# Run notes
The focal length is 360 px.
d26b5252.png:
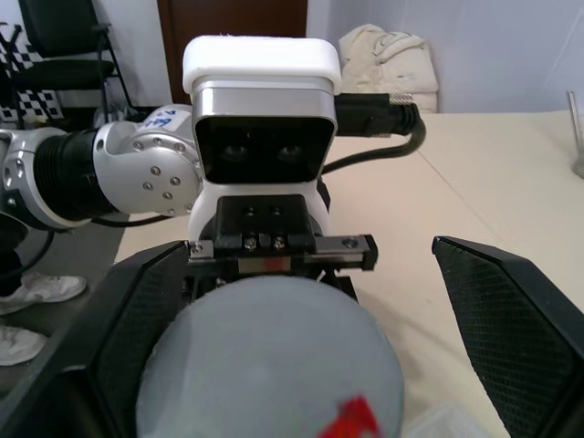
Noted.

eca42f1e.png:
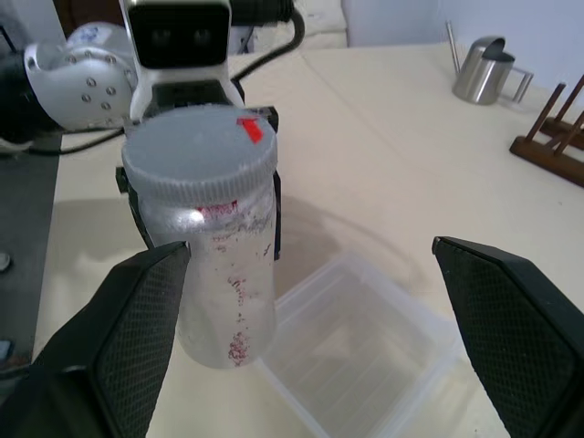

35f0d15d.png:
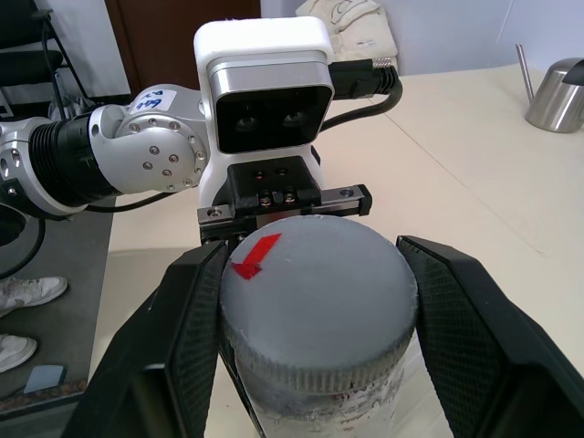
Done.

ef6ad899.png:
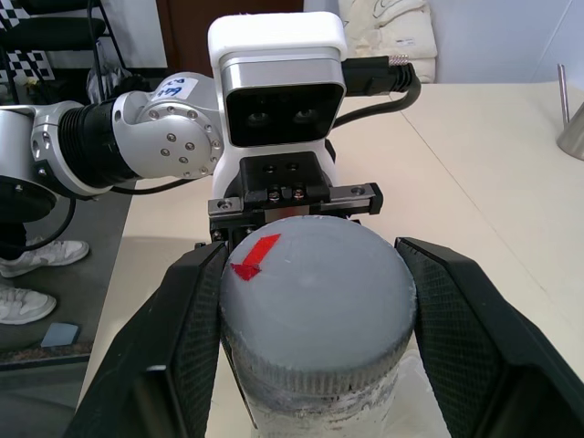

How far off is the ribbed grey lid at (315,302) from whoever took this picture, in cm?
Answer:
I'd estimate 8.2cm.
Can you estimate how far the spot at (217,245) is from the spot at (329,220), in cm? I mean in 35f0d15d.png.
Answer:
Straight line: 3.2cm.
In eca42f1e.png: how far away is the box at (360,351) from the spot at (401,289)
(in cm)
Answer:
About 6.3cm apart.
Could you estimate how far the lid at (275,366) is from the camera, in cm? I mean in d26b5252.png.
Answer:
Maybe 6.2cm.
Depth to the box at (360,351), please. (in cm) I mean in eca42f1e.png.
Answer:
The camera is 26.3cm from the box at (360,351).
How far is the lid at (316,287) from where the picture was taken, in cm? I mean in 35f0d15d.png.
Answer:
Approximately 8.5cm.
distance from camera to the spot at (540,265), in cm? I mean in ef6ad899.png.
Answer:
The camera is 35.7cm from the spot at (540,265).
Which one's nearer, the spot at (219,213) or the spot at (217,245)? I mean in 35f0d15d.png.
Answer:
The spot at (217,245) is nearer.
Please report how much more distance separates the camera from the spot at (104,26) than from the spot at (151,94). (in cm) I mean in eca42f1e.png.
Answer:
Looks like 5.4cm.
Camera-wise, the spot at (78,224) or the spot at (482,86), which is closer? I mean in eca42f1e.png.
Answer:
It looks like the spot at (78,224) is nearer.
